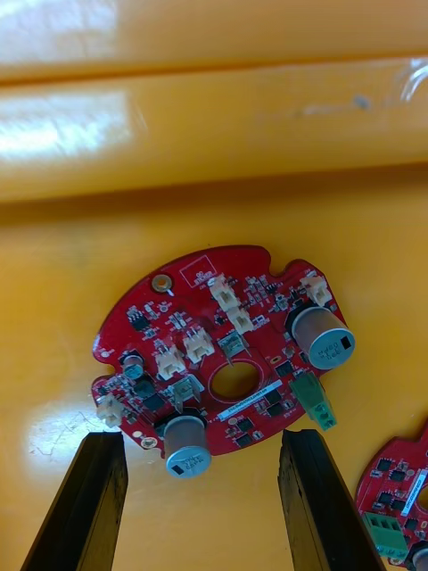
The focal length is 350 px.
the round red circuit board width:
9.4 centimetres
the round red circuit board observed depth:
12.4 centimetres
